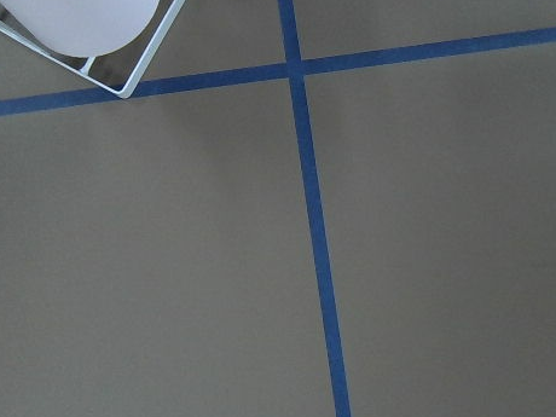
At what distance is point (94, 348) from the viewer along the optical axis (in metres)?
0.372

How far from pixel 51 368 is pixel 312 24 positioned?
11.09 inches

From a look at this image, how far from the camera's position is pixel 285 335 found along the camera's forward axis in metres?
0.371

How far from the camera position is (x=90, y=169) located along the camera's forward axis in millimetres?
374

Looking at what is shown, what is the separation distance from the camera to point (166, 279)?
37.3cm

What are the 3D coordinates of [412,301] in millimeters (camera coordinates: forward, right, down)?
(371, 90, 62)

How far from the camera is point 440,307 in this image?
37.0cm

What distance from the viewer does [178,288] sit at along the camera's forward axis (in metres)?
0.372

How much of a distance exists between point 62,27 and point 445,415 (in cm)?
32.3

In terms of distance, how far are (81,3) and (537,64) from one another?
11.26 inches

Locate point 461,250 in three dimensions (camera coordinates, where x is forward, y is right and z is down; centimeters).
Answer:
(37.0, 12.3, 2.8)

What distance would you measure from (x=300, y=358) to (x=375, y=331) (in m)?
0.053

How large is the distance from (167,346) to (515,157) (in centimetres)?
26.4

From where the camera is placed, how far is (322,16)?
374 millimetres

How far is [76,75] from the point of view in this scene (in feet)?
1.231

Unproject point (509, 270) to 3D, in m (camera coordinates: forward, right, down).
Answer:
(0.370, 0.156, 0.042)

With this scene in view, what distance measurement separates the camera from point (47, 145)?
1.230 feet

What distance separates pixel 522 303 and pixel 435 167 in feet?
0.361
